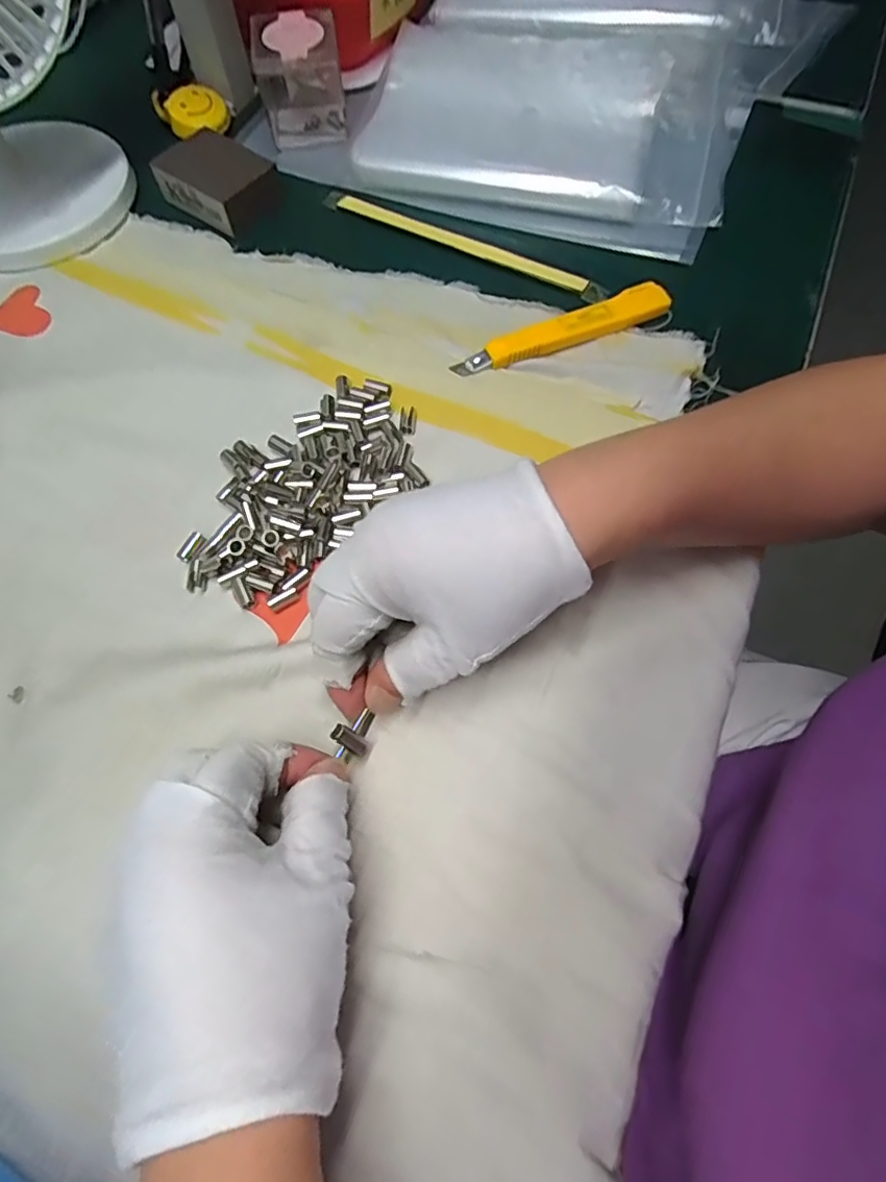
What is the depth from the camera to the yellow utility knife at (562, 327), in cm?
34.2
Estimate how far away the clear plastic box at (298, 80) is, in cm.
41.4
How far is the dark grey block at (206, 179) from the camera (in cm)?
39.3
